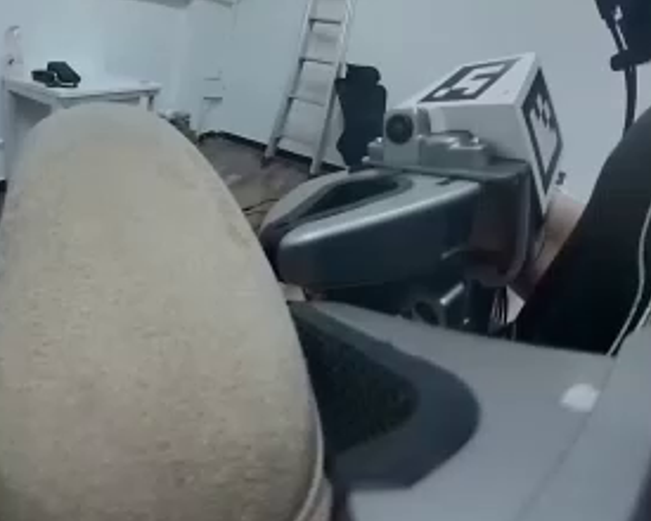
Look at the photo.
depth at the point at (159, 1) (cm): 207
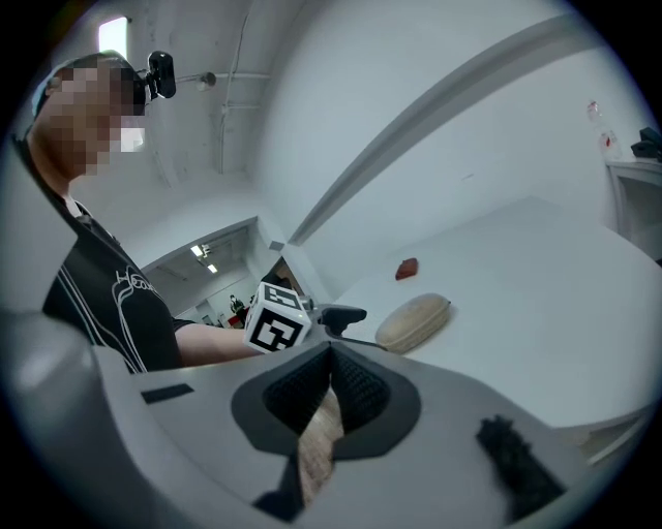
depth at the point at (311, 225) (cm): 192
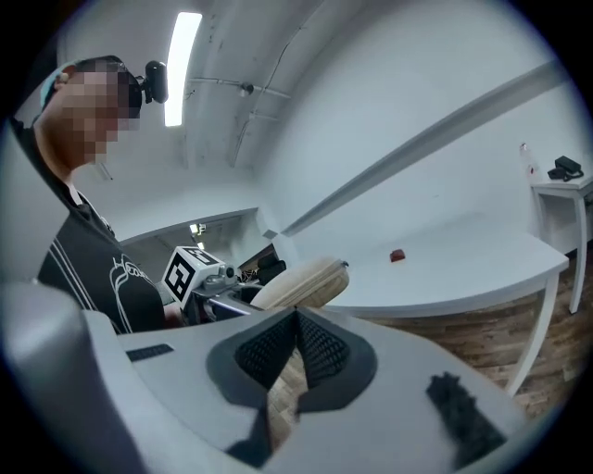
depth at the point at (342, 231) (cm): 169
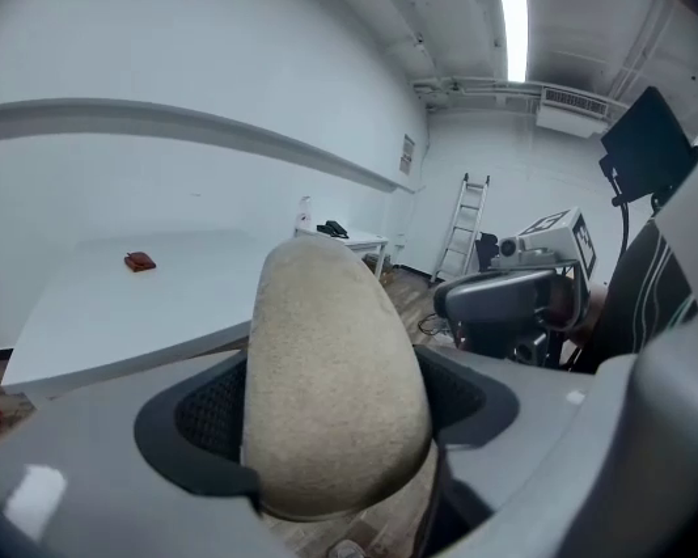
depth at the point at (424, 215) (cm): 334
